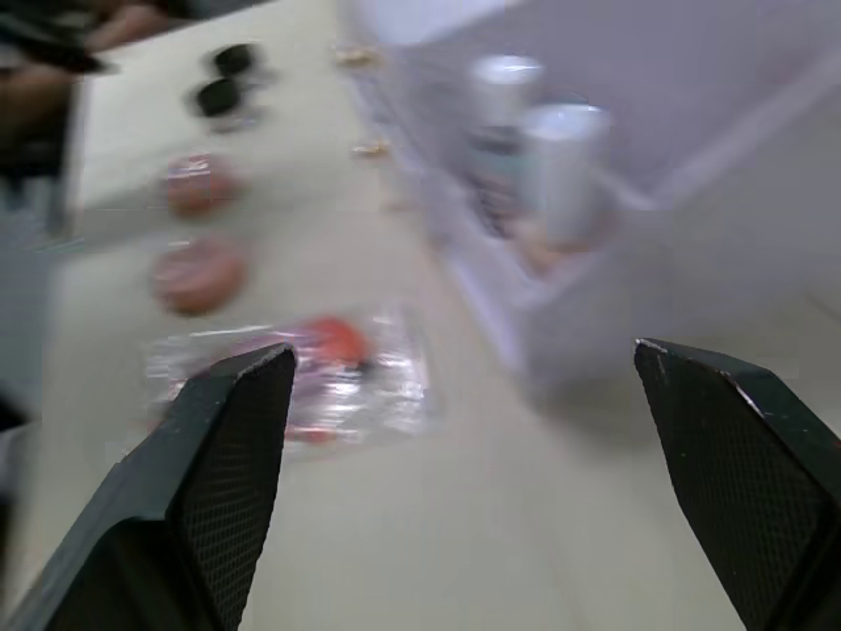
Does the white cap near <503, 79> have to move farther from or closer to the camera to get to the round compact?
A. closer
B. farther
B. farther
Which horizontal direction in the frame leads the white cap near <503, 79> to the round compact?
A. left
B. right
A. left
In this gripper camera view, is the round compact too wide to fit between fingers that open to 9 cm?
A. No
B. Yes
A. No
